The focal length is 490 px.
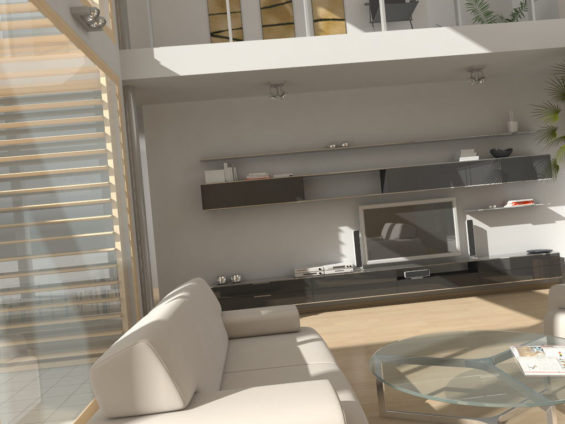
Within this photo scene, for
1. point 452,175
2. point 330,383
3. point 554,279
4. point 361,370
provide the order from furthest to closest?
point 554,279 > point 452,175 > point 361,370 > point 330,383

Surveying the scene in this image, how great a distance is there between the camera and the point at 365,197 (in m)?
6.11

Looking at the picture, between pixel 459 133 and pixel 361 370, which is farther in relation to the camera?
pixel 459 133

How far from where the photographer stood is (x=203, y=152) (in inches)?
236

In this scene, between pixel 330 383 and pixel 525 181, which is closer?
pixel 330 383

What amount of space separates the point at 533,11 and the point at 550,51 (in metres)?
0.45

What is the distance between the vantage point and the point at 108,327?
374 centimetres

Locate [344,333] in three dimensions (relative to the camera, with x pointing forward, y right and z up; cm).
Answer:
(484, 61, -120)

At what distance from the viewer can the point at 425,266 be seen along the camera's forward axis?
6.15 m

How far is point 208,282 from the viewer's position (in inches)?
236

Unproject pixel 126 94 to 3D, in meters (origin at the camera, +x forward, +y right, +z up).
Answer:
(5.05, -1.62, 1.21)

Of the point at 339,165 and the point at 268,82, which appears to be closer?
the point at 268,82

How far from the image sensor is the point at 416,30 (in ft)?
16.6

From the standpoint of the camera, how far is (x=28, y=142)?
2668 millimetres

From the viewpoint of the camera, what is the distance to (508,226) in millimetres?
6216

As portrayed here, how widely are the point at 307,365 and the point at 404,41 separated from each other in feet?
12.2

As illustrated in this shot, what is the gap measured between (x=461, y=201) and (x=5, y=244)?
5.27 m

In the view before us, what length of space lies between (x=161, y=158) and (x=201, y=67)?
1.48 m

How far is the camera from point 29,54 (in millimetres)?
2781

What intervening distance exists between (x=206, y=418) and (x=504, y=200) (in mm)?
5564

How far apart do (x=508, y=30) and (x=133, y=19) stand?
429 centimetres

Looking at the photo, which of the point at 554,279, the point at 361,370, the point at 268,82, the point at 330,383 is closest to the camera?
the point at 330,383

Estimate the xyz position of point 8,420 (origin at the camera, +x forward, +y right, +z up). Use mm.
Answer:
(2199, -1233, -936)
